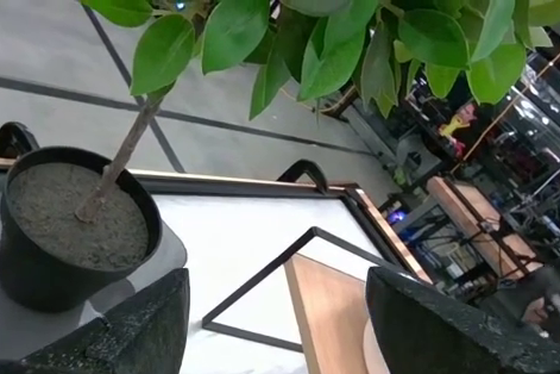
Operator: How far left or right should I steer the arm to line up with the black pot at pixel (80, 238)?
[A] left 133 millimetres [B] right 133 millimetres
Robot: [A]
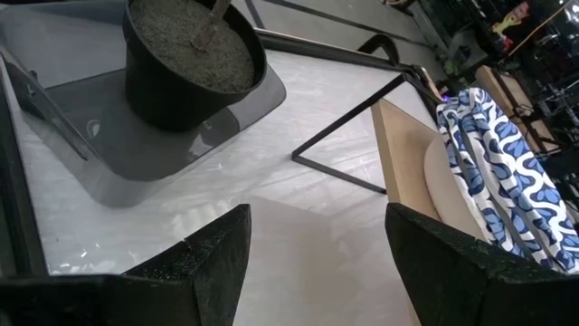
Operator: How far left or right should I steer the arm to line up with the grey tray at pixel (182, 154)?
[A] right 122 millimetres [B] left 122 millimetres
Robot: [B]
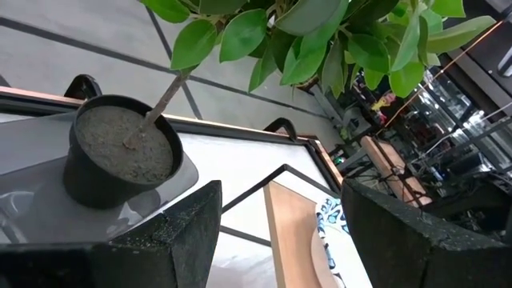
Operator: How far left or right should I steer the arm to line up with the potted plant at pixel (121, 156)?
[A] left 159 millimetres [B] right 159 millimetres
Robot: [A]
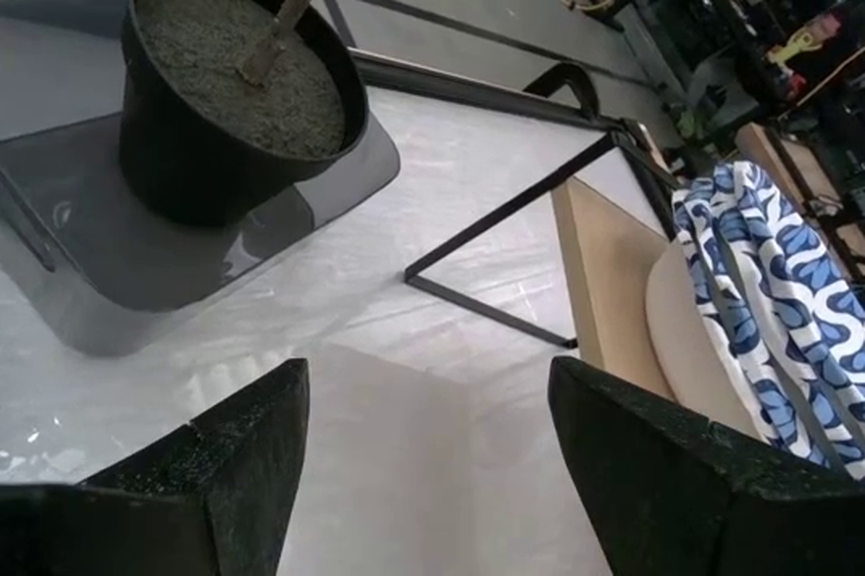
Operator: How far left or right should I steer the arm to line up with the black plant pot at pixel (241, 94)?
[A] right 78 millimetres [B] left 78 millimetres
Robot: [B]
